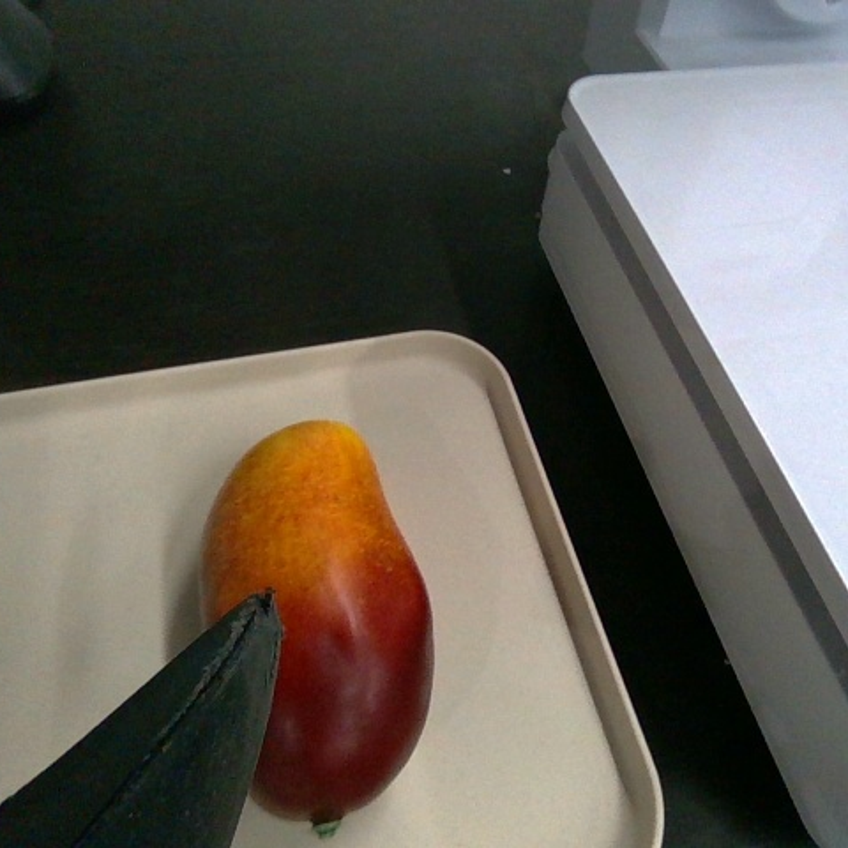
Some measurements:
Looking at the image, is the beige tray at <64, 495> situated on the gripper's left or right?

left

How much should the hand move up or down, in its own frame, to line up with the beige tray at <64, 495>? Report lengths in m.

0.08 m down

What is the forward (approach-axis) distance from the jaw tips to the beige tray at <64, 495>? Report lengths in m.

0.13 m

